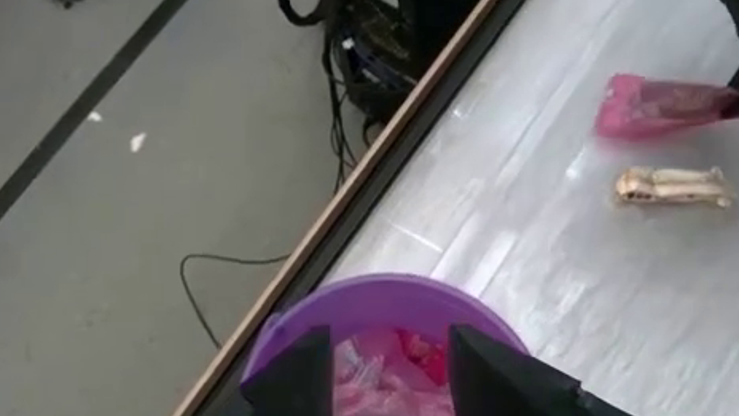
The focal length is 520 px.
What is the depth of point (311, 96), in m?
1.386
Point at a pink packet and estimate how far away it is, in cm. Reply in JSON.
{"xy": [652, 109], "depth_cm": 36.6}
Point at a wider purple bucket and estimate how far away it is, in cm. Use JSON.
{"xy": [386, 300], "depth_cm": 27.3}
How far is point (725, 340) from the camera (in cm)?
32.8
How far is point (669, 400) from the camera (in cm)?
32.4
